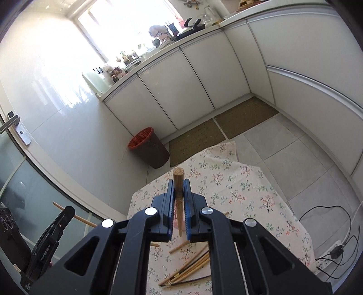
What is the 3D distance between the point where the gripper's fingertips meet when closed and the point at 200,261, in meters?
0.343

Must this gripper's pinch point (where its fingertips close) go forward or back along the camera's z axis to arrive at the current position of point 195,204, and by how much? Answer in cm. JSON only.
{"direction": "back", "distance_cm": 4.5}

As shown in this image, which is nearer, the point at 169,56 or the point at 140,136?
the point at 169,56

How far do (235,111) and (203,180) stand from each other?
90.4 cm

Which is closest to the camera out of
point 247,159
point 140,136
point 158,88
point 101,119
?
point 247,159

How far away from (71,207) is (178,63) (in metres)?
1.107

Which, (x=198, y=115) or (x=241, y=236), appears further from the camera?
(x=198, y=115)

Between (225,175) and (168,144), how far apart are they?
949mm

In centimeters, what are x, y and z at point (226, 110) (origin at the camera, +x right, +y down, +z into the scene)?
(45.3, -37.4, 124.1)

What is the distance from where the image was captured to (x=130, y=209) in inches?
24.80

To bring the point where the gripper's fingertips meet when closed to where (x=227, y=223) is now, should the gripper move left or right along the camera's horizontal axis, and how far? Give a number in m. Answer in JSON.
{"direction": "right", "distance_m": 0.025}

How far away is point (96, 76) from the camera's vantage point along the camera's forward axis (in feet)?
3.504

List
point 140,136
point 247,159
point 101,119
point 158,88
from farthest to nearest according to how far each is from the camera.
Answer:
point 140,136 → point 158,88 → point 101,119 → point 247,159

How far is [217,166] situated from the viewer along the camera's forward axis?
53.4 cm

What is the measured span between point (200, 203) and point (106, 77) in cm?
163.3

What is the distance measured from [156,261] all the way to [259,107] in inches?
49.35

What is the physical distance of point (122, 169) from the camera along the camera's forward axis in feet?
3.176

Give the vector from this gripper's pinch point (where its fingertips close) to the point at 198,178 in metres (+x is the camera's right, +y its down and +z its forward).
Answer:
(0.077, 0.077, 0.415)

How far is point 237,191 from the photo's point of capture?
0.418 meters

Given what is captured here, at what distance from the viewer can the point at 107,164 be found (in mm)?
839

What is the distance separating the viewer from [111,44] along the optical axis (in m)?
1.226

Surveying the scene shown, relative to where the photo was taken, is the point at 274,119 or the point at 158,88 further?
the point at 158,88

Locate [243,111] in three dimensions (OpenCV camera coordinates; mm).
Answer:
(564, -331, 1097)

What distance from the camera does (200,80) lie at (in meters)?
1.038

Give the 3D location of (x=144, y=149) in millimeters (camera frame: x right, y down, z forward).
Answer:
(-265, -6, 1062)

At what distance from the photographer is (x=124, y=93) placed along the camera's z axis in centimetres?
104.7

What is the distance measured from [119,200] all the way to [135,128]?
70.6cm
